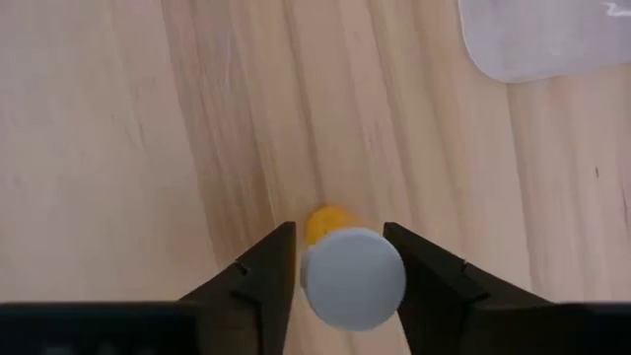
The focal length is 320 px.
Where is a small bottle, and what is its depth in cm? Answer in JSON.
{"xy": [352, 276], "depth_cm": 8.2}
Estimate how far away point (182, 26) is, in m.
0.13
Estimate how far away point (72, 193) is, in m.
0.13
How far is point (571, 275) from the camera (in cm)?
16.0
